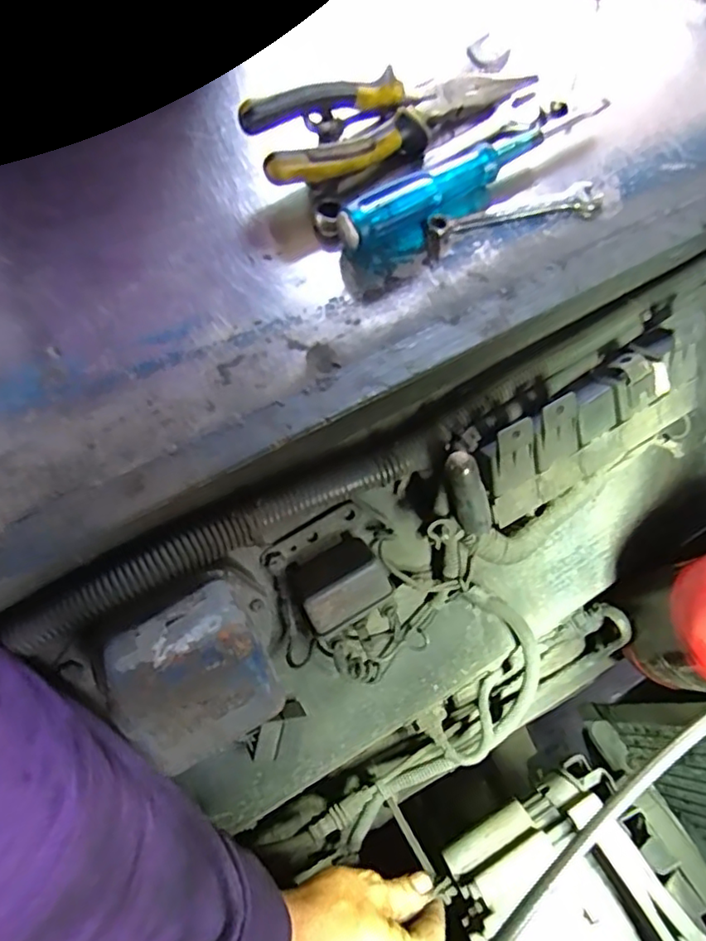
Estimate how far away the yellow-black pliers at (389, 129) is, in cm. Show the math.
Opposite edges: (238, 117), (536, 76)
Real span across the line of sight ≈ 18.0 cm
Apparent span = sqrt((536 - 238)^2 + (117 - 76)^2) = 301 px
Focal length ≈ 590 px
Depth = focal length * real span / apparent span = 590 * 18.0 / 301 = 35.3 cm
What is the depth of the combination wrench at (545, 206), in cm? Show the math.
Opposite edges: (430, 219), (604, 197)
Real span across the line of sight ≈ 10.4 cm
Apparent span = sqrt((604 - 430)^2 + (219 - 197)^2) = 175 px
Depth = focal length * real span / apparent span = 590 * 10.4 / 175 = 35.1 cm
